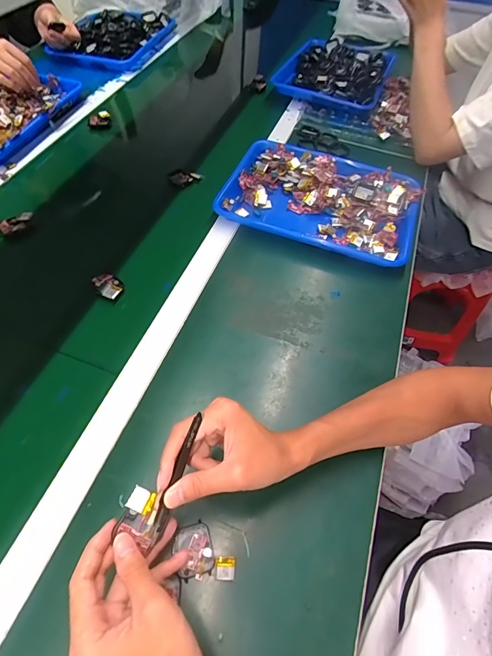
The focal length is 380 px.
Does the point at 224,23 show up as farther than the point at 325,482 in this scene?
Yes

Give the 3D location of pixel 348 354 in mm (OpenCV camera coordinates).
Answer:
(142, 36, 523)

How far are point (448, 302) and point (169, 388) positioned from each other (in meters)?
1.366

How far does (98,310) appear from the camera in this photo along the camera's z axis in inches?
21.74

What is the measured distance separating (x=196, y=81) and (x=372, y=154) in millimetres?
1247

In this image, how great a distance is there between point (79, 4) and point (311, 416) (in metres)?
1.375

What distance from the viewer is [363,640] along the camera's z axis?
449 mm

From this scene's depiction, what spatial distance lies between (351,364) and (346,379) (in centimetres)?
2.4

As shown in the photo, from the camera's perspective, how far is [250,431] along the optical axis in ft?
1.139

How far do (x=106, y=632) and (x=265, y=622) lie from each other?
0.155 meters

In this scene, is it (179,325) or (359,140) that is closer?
(179,325)

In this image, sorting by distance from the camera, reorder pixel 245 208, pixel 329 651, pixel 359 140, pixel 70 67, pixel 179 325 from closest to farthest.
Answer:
pixel 329 651
pixel 179 325
pixel 245 208
pixel 359 140
pixel 70 67

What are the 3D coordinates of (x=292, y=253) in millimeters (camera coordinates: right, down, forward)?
(80, -127, 650)

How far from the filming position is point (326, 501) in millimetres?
410

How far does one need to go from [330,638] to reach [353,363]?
0.299 meters

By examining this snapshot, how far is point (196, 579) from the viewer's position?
0.363 meters

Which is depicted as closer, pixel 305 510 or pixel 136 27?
pixel 305 510

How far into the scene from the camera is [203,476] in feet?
1.070

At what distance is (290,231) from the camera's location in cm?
62.0

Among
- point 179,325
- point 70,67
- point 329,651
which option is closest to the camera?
point 329,651

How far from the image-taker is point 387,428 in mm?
414

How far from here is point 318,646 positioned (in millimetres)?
342

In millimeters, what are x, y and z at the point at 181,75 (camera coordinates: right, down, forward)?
(-205, -808, 1212)
